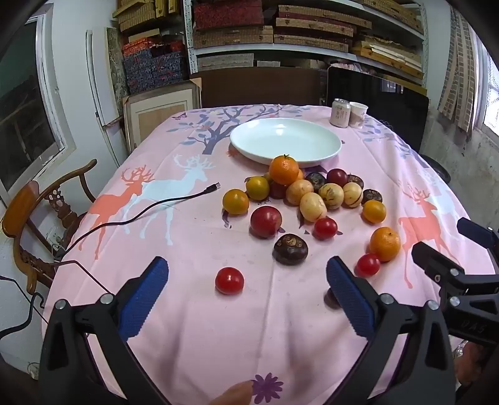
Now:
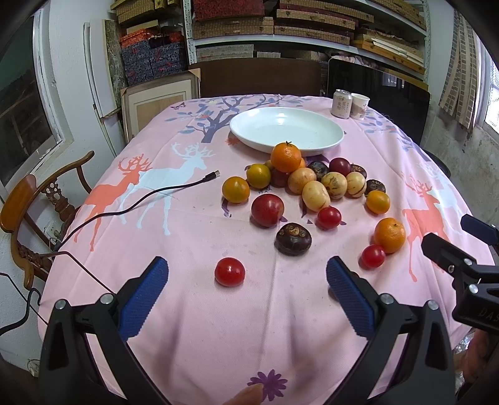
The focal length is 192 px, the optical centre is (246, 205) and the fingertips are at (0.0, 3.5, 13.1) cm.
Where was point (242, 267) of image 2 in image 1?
[241, 276]
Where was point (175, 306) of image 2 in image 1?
[177, 314]
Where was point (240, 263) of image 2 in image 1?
[240, 272]
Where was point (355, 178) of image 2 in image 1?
[352, 188]
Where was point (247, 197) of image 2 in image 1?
[247, 209]
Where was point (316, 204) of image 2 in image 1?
[313, 215]
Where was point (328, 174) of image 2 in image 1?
[325, 186]
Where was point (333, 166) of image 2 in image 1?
[331, 177]
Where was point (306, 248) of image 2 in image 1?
[302, 257]
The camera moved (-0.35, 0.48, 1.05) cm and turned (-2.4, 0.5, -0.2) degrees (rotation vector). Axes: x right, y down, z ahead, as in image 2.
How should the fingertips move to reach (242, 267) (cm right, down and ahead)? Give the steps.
Same point in image 1: (241, 276)
Lens distortion: small
Without the rotation = (241, 276) rotated by (2.4, -0.5, 0.2) degrees = (239, 267)
Shift in x = 239 - 242 = -3 px, too small to triangulate
Depth by eye: about 18.7 cm
Right of the camera: about -0.4 cm
Down from the camera: about 6.2 cm
From the fingertips = (right, down, depth) - fingertips = (-0.4, 6.2, 18.7) - (0.0, 3.5, 13.1) = (-0.4, 2.7, 5.6) cm
If I closed now, would that point be between the fingertips? no
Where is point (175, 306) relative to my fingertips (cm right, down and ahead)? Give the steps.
Same point in image 1: (177, 314)
Lens distortion: too large to triangulate
Depth by eye: about 17.1 cm
Right of the camera: about -7.4 cm
Down from the camera: about 10.6 cm
From the fingertips = (right, down, depth) - fingertips = (-7.4, 10.6, 17.1) - (0.0, 3.5, 13.1) = (-7.4, 7.1, 4.0) cm
If I closed now, would that point be between the fingertips? no
